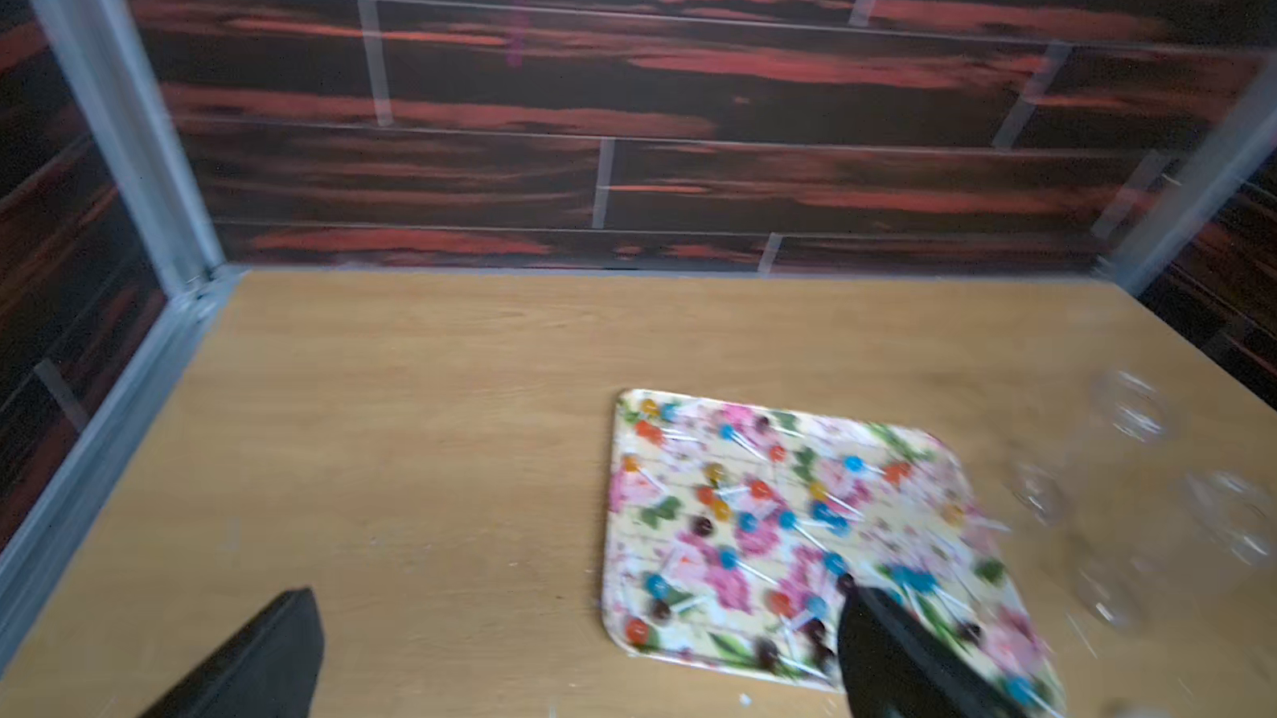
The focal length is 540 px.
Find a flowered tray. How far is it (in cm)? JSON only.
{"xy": [766, 507], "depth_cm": 43.2}
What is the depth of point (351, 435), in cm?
45.6
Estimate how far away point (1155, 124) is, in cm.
60.6
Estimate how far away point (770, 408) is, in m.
0.498
